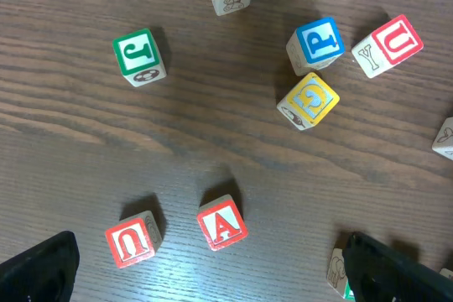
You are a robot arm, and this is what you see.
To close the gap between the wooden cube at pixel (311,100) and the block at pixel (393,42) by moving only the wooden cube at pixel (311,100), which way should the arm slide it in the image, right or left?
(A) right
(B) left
A
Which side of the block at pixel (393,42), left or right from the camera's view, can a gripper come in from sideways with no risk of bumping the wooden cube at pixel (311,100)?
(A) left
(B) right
B
